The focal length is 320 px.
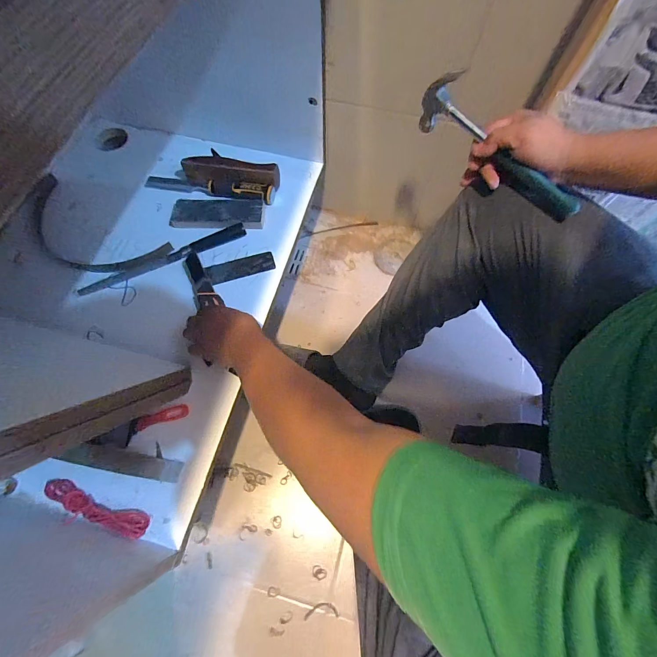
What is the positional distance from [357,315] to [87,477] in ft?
1.881

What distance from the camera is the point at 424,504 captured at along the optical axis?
16.8cm

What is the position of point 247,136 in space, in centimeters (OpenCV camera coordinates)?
(-16.9, -39.9, 67.2)

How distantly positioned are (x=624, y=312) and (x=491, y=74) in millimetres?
476

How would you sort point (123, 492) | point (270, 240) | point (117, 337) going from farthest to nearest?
point (270, 240) → point (117, 337) → point (123, 492)

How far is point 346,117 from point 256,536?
0.817 metres

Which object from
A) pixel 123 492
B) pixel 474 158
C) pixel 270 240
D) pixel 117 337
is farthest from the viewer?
pixel 270 240

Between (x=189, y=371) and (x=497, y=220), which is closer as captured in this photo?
(x=497, y=220)

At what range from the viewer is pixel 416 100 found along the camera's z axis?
59.2cm

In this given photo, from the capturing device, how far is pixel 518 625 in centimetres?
12.0

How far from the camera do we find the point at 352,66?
54.1cm

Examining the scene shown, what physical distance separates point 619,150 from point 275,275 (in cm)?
50.5

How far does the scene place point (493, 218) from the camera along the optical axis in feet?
1.526

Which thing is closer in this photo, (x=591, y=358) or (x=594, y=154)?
(x=591, y=358)

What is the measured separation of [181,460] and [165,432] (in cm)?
5.0

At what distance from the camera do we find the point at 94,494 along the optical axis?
0.474 m

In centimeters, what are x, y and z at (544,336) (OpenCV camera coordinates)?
(32.1, 1.2, 48.0)

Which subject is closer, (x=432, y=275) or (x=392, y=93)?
(x=432, y=275)

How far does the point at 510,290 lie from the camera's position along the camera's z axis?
1.612 ft

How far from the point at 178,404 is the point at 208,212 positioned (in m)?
0.385

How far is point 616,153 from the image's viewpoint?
1.165 ft

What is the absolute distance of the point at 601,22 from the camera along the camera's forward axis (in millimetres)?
338

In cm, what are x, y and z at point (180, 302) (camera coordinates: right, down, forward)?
(-27.0, -4.8, 58.9)
